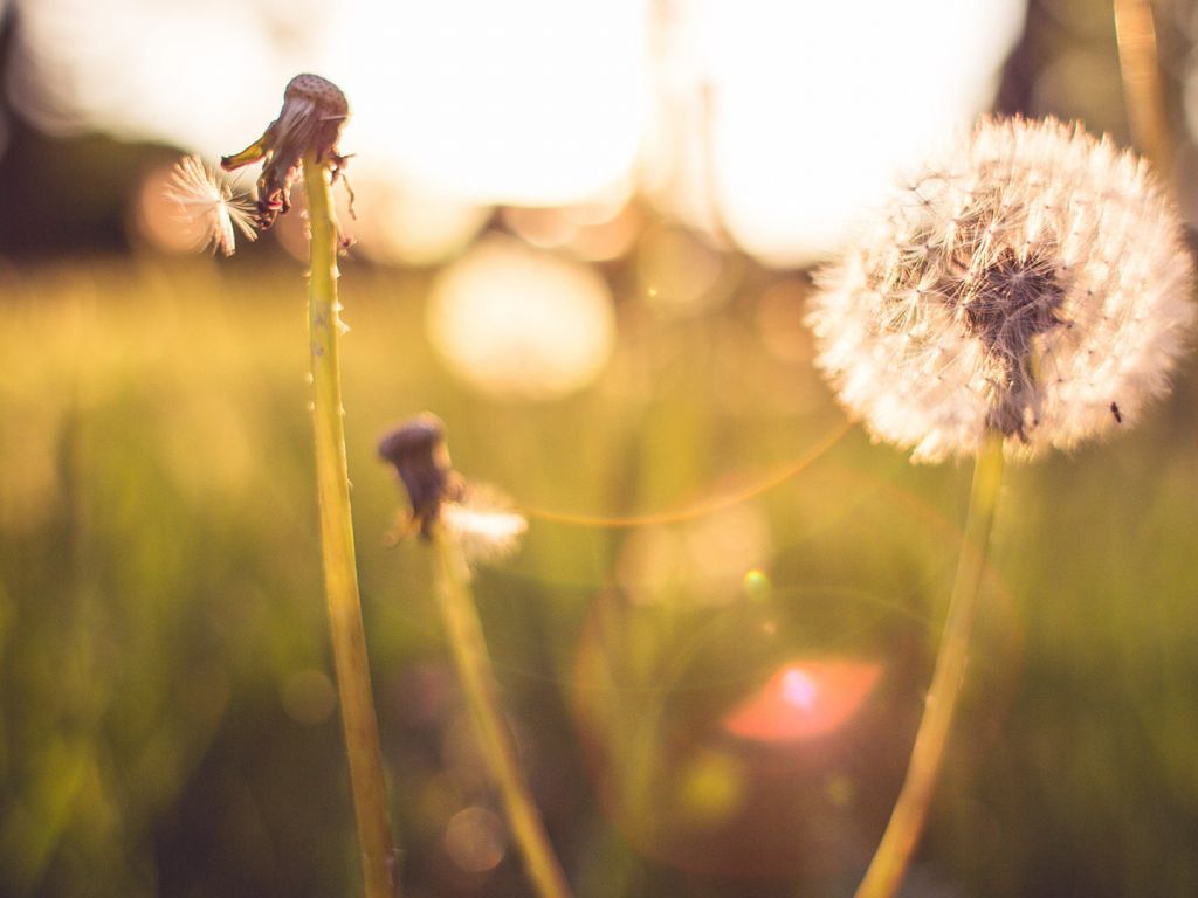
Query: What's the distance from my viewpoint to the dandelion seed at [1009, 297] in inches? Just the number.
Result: 6.3
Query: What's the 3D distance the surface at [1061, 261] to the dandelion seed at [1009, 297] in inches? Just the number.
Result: 0.3
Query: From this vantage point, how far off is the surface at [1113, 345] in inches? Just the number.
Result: 6.2
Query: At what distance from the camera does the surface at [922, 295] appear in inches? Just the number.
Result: 6.5
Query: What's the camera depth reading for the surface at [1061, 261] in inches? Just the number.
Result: 6.2
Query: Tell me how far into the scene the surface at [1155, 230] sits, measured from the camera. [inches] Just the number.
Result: 5.9
